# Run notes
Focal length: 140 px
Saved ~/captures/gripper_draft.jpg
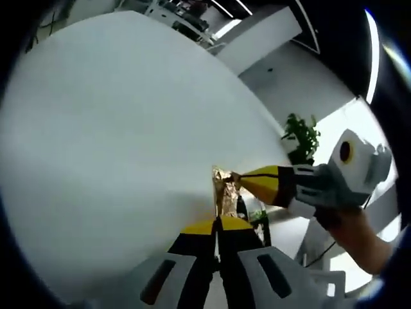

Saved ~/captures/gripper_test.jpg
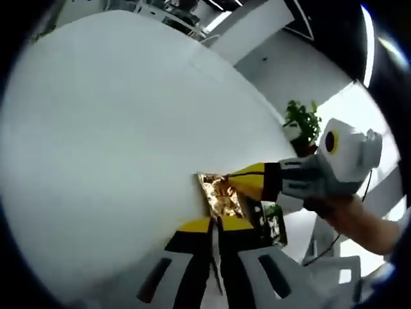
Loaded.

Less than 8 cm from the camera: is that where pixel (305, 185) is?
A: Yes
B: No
B
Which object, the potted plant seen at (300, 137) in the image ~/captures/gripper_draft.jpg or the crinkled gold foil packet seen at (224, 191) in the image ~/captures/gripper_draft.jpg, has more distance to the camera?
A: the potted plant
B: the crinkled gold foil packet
A
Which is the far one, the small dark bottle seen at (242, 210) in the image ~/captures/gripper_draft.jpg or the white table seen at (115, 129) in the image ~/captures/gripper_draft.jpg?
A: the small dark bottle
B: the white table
A
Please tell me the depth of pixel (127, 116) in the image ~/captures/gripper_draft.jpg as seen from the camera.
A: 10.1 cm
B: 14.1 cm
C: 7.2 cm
B
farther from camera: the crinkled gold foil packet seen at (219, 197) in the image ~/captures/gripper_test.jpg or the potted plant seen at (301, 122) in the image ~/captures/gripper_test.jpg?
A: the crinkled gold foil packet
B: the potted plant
B
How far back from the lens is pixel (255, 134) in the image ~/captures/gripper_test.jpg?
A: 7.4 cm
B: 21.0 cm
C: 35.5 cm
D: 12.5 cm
C
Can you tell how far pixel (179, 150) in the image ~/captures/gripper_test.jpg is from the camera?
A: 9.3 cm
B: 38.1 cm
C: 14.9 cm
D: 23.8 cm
C
